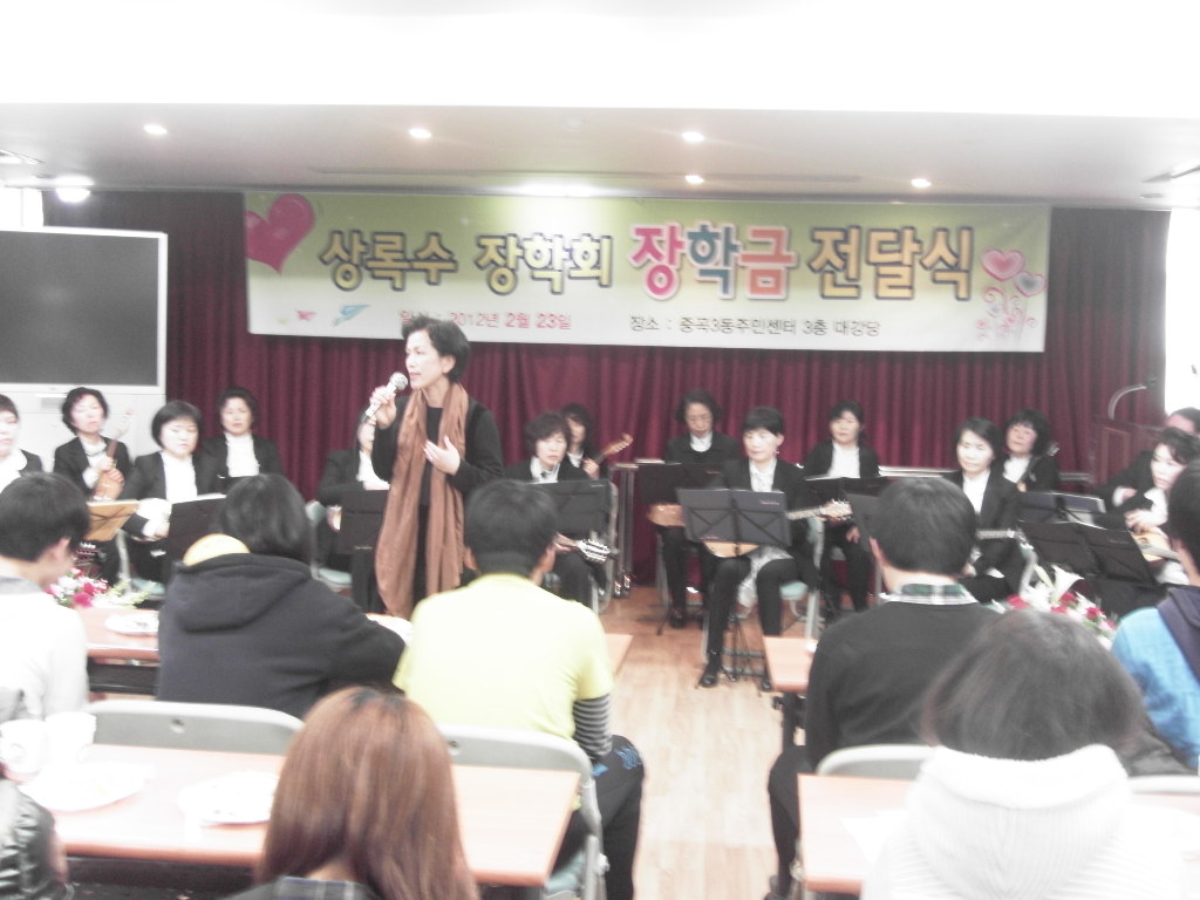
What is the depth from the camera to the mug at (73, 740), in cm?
240.0
